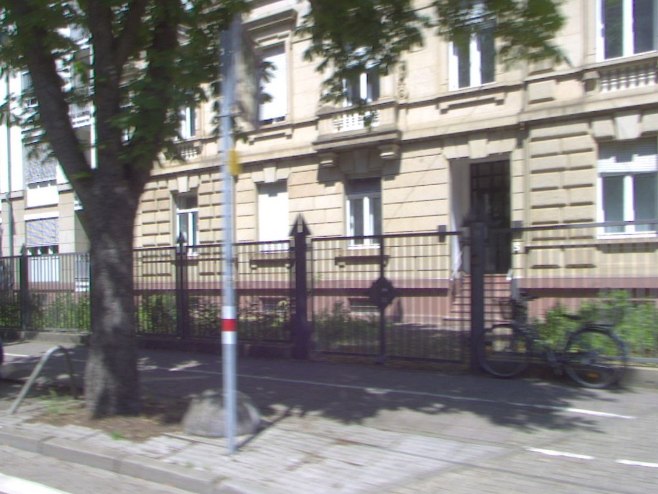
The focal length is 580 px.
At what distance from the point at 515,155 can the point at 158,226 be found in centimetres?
1139

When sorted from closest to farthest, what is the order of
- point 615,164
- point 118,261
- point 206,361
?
1. point 118,261
2. point 206,361
3. point 615,164

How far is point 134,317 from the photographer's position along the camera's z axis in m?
6.00

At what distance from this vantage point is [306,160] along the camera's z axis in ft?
54.7

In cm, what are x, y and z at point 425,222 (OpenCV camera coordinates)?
(243, -58, 1491)

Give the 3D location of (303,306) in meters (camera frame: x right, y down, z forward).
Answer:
(-0.43, 0.95, 9.67)

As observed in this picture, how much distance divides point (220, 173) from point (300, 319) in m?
9.41

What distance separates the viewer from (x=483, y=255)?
27.1 feet

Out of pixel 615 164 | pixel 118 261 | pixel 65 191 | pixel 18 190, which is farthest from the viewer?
pixel 18 190

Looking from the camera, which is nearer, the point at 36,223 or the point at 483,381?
the point at 483,381

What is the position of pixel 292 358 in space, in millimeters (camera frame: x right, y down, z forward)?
(-610, 1799, 9645)

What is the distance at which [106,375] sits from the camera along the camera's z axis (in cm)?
575

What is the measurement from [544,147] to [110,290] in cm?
1071

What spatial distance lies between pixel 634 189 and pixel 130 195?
11361 mm

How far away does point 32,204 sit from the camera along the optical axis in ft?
75.8

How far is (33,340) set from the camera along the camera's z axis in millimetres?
12938

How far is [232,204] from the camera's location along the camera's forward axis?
1775 centimetres

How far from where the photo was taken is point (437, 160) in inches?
585

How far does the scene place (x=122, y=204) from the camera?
19.8ft

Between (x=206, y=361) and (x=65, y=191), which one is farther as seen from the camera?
(x=65, y=191)

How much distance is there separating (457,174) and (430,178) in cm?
121

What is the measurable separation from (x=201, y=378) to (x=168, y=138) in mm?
3609
